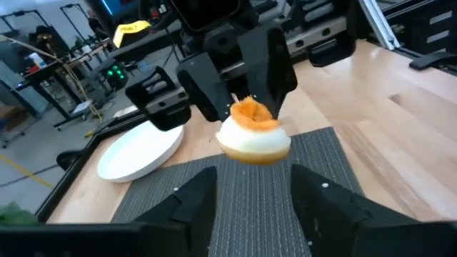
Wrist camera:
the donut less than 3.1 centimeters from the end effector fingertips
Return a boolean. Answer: true
